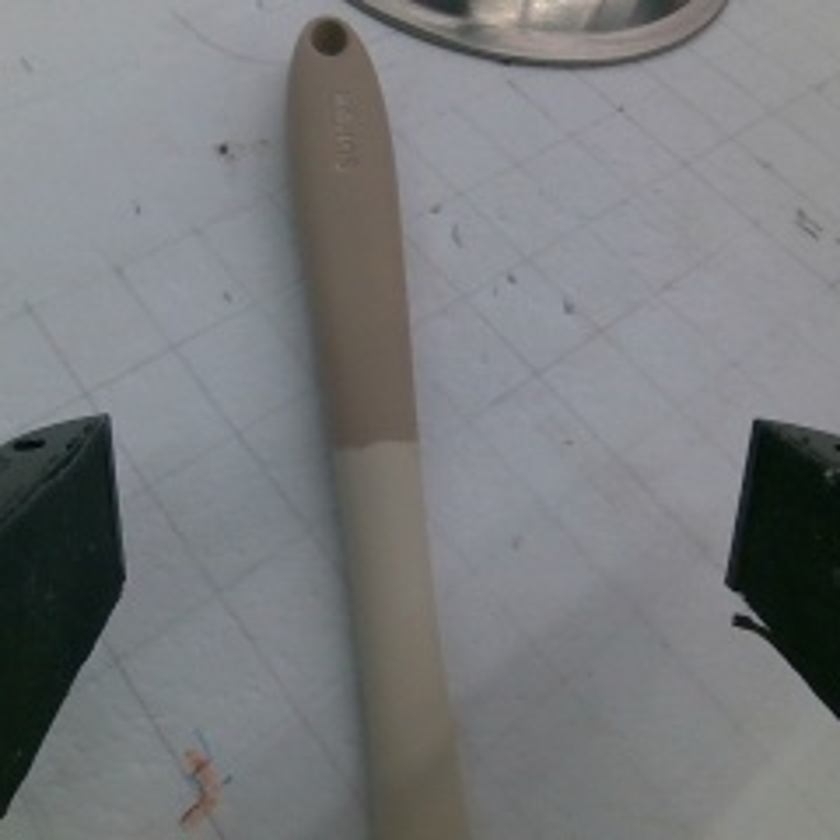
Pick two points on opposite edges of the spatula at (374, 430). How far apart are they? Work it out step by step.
True size ≈ 1.7 cm
Opposite edges: (328, 436), (418, 425)
Size in pixels = √((418 - 328)² + (436 - 425)²) = 91 px
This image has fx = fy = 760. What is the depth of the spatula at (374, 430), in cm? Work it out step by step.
Distance from the camera = focal length × true size / size in pixels = 760 × 1.7 / 91 = 14.2 cm
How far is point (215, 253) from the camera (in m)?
0.167
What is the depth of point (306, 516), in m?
0.139
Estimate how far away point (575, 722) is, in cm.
12.7
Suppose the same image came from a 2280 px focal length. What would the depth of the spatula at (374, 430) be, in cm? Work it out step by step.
Distance from the camera = focal length × true size / size in pixels = 2280 × 1.7 / 91 = 42.6 cm
